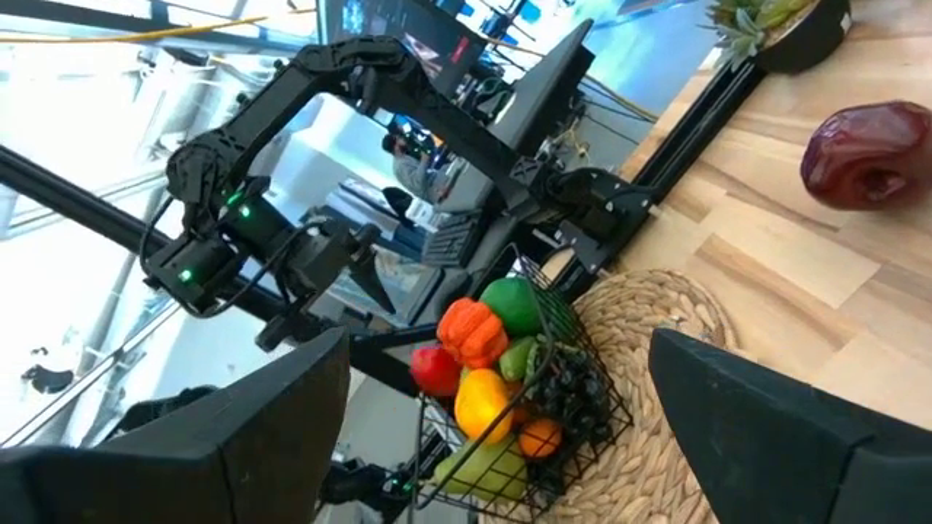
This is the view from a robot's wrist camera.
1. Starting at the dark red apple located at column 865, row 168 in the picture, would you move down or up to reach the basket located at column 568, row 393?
down
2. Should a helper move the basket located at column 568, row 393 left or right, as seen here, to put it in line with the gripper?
left
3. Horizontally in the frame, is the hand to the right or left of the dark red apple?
left
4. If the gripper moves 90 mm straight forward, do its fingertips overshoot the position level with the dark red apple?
No.
